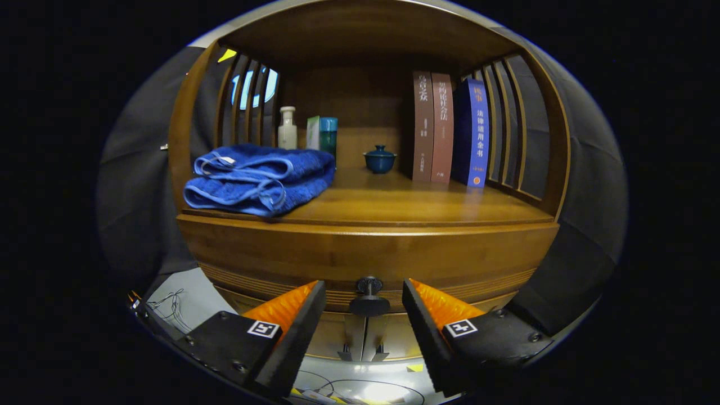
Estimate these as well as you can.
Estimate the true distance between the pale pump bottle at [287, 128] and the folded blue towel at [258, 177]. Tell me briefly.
About 25.3 cm.

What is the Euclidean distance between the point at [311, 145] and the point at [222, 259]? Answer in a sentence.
It comes to 32.0 cm.

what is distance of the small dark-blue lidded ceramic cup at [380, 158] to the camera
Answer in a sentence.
It's about 35.5 cm away.

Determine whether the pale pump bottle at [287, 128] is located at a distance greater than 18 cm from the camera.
Yep.

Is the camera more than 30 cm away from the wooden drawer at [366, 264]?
Nope.

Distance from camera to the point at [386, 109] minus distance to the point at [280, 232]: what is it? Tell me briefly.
27.9 cm more distance.

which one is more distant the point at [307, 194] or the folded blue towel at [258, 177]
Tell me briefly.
The point at [307, 194].

